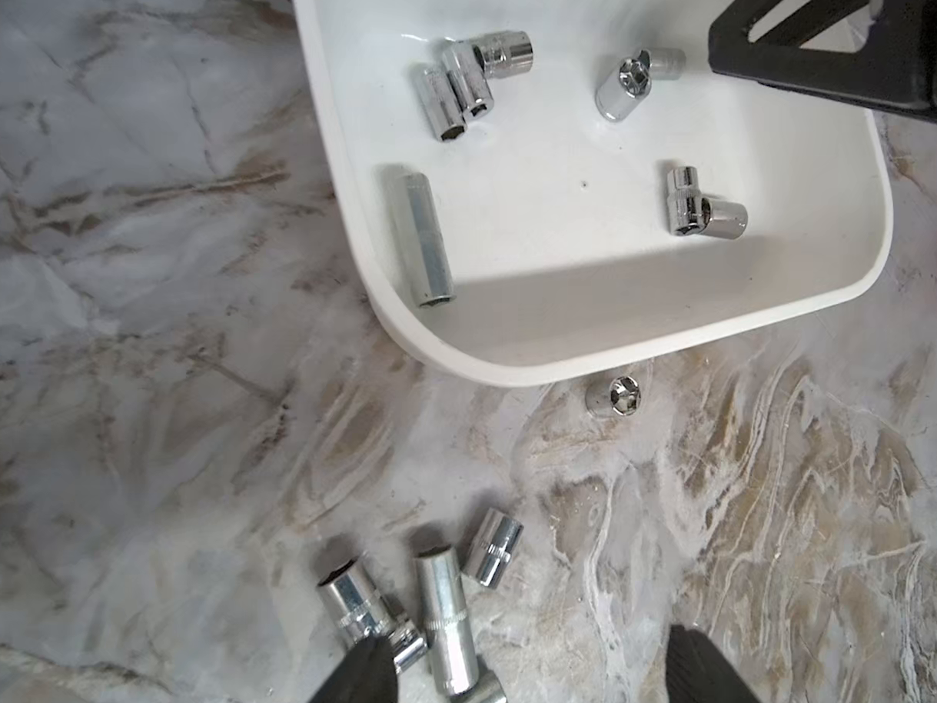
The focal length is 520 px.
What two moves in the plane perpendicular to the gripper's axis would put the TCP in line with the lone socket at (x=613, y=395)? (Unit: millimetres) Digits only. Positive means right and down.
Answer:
[34, 25]
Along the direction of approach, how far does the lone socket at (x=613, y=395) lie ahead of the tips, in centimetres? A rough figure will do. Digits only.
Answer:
13
